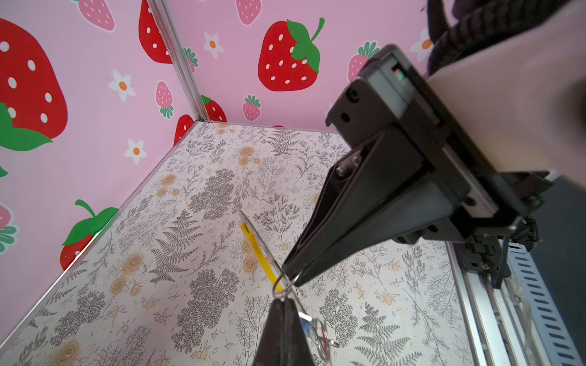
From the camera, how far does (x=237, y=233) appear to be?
43.8 centimetres

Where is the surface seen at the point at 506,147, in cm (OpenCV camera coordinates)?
(9.2, -1.7, 8.4)

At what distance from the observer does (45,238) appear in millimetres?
397

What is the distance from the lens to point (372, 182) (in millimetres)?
93

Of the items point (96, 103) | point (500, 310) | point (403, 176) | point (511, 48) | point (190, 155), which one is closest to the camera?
point (511, 48)

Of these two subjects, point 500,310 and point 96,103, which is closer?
point 500,310

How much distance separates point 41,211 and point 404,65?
0.60 meters

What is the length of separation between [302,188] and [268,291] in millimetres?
232

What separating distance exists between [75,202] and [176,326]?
0.34 m

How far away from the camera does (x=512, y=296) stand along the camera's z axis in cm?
32.6

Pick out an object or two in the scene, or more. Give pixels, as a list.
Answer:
- keyring [259, 250]

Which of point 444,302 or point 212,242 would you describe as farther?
point 212,242

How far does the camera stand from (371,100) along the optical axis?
96 millimetres

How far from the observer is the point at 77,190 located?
0.44 m

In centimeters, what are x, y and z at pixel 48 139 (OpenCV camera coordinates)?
(-44.3, -9.5, 38.5)

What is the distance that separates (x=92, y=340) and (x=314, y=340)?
0.36 meters

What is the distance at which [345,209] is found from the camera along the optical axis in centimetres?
9.4

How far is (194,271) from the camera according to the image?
1.290ft
